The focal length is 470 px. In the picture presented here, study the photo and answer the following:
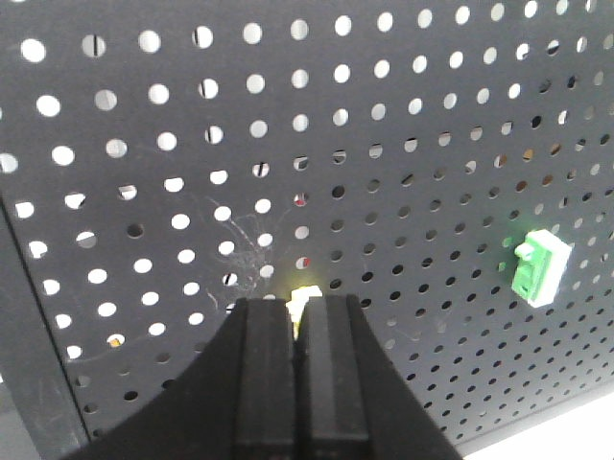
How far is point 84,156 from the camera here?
159mm

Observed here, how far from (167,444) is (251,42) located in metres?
0.131

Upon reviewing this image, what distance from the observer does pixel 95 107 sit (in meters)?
0.154

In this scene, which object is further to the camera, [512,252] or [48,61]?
[512,252]

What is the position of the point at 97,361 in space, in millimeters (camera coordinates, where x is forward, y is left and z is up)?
(196, 83, -63)

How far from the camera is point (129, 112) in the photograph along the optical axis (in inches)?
6.21

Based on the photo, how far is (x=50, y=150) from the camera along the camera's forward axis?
0.155 m

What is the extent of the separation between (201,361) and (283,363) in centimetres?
1.4

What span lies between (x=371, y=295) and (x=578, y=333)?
191mm

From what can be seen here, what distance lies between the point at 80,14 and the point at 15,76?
27mm

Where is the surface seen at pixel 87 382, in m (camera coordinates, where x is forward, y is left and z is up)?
(0.199, 0.088, -0.073)

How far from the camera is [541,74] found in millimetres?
206

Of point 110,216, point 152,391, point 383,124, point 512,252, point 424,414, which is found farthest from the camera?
point 512,252

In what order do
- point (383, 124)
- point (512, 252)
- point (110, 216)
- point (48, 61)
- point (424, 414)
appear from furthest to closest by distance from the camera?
point (512, 252), point (383, 124), point (110, 216), point (48, 61), point (424, 414)

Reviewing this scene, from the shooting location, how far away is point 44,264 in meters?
0.170

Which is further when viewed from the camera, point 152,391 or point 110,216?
point 152,391

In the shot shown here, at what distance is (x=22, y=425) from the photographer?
20.7 centimetres

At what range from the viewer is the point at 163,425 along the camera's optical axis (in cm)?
6.7

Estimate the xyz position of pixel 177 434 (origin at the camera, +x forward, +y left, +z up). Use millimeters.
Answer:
(64, 16, -31)

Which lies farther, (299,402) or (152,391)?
(152,391)

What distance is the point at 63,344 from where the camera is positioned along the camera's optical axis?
7.39 inches

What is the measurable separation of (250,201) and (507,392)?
25.1cm

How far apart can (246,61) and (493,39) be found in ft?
0.332
